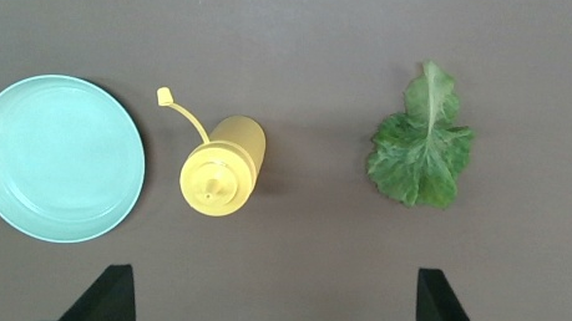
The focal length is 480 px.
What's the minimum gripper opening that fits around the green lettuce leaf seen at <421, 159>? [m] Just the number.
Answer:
0.108
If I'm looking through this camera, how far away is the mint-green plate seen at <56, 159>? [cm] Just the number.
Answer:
56.6
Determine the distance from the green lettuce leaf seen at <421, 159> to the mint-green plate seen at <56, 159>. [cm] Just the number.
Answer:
42.8
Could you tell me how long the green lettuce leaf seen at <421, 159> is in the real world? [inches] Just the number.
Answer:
6.1
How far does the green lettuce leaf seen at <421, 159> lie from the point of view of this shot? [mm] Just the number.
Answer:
556
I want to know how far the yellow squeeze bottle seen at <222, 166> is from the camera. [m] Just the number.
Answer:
0.396
